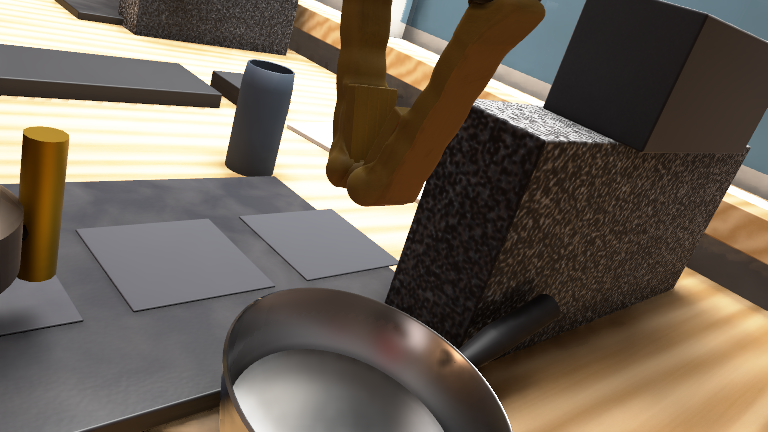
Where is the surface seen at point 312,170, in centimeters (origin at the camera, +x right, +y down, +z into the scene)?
(-8.9, -5.7, 76.8)

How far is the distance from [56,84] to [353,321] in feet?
1.74

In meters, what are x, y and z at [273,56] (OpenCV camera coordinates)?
(-0.238, -0.344, 1.329)

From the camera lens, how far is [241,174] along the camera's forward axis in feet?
2.26

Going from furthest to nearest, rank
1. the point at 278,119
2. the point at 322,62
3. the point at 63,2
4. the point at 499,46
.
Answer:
the point at 322,62, the point at 63,2, the point at 278,119, the point at 499,46

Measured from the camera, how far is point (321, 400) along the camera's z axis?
36.9 cm

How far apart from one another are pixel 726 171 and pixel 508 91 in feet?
1.59

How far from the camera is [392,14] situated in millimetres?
1287

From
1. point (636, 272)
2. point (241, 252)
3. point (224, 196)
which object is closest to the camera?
point (241, 252)

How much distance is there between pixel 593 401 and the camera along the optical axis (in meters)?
0.48

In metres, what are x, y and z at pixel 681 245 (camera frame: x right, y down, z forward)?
(0.335, 0.033, 0.695)

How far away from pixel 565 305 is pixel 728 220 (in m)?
0.38

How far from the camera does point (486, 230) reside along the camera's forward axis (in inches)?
16.58

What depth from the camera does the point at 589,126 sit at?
0.47m

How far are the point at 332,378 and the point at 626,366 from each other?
298 mm

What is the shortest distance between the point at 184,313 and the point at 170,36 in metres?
0.91

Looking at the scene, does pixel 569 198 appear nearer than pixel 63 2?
Yes

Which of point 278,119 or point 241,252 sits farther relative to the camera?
point 278,119

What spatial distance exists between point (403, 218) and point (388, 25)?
0.48m

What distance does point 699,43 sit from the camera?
1.369ft

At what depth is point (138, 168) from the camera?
62.7 centimetres

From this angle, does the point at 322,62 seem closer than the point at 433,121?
No

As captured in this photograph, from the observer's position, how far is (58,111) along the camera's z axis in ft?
2.30
